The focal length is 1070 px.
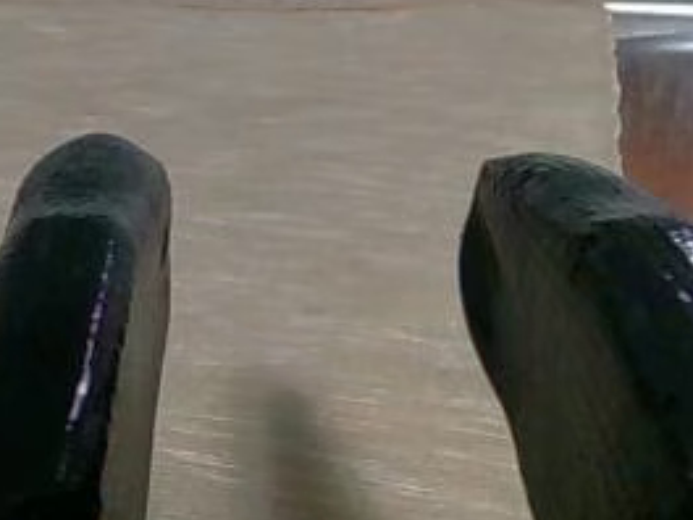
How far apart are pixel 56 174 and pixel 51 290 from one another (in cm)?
2.1

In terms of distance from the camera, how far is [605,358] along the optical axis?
72 millimetres

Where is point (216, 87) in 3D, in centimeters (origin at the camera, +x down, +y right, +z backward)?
(-5.6, -4.2, -33.0)

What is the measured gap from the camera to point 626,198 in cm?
8.4

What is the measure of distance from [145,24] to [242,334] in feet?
0.668

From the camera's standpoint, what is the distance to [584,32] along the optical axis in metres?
0.351

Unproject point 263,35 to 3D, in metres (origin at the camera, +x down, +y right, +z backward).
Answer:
(-0.082, -0.030, -0.371)

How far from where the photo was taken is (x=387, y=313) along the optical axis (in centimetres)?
22.5

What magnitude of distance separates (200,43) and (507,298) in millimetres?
289

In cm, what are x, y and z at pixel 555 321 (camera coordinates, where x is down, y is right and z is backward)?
(0.4, 1.5, -8.2)

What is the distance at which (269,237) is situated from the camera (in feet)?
0.825

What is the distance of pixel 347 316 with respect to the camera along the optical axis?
224 mm

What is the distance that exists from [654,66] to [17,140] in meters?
0.242

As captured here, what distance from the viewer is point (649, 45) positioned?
15.87 inches

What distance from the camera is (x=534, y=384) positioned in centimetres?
9.1

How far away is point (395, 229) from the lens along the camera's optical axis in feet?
0.828

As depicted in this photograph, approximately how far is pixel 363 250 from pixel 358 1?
0.604ft

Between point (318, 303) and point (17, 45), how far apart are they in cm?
19.9
